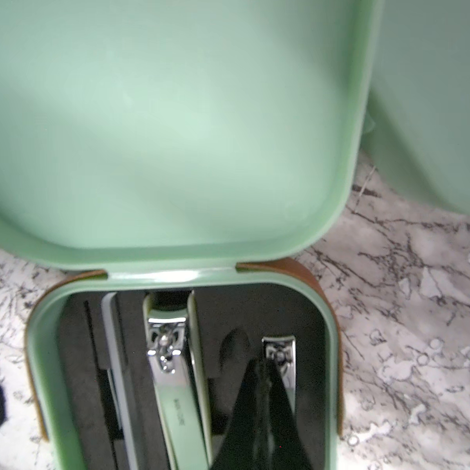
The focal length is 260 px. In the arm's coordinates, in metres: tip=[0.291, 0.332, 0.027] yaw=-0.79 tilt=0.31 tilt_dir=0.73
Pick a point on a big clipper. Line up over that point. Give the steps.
Big clipper: pixel (177, 391)
Going straight down, the gripper lands at: (265, 350)
Error right in the image ≈ -0.032 m
Error up in the image ≈ -0.005 m
Image right, in the arm's axes = (cos(yaw), sin(yaw)) = (cos(-0.79), sin(-0.79)) = (0.704, -0.710)
Image up, in the arm's axes = (-sin(yaw), cos(yaw)) = (0.710, 0.704)
Move = error right × image right + error up × image up = -0.032 × (0.704, -0.710) + (-0.005) × (0.710, 0.704) = (-0.026, 0.019) m
New position = tip + move = (0.291, 0.332) + (-0.026, 0.019) = (0.265, 0.351) m
Distance to move = √((-0.026)² + 0.019²) = 0.032 m
Lined up to begin with (within 0.02 m)? 0.032 ≥ 0.02, so no
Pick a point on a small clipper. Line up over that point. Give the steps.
Small clipper: pixel (281, 357)
Going straight down, the gripper lands at: (265, 350)
Error right in the image ≈ 0.006 m
Error up in the image ≈ 0.006 m, ignoring height (the point only appears below the landing spot because of the viewpoint)
Image right, in the arm's axes = (cos(yaw), sin(yaw)) = (cos(-0.79), sin(-0.79)) = (0.704, -0.710)
Image up, in the arm's axes = (-sin(yaw), cos(yaw)) = (0.710, 0.704)
Move = error right × image right + error up × image up = 0.006 × (0.704, -0.710) + 0.006 × (0.710, 0.704) = (0.008, 0.000) m
New position = tip + move = (0.291, 0.332) + (0.008, 0.000) = (0.299, 0.332) m
Distance to move = √(0.008² + 0.000²) = 0.008 m
Lined up to begin with (within 0.02 m)? 0.008 < 0.02, so yes
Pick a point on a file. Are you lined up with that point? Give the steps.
File: pixel (116, 366)
Going straight down, the gripper lands at: (265, 350)
Error right in the image ≈ -0.054 m
Error up in the image ≈ 0.004 m
Image right, in the arm's axes = (cos(yaw), sin(yaw)) = (cos(-0.79), sin(-0.79)) = (0.704, -0.710)
Image up, in the arm's axes = (-sin(yaw), cos(yaw)) = (0.710, 0.704)
Move = error right × image right + error up × image up = -0.054 × (0.704, -0.710) + 0.004 × (0.710, 0.704) = (-0.035, 0.041) m
New position = tip + move = (0.291, 0.332) + (-0.035, 0.041) = (0.256, 0.373) m
Distance to move = √((-0.035)² + 0.041²) = 0.054 m
Lined up (within 0.02 m)? 0.054 ≥ 0.02, so no
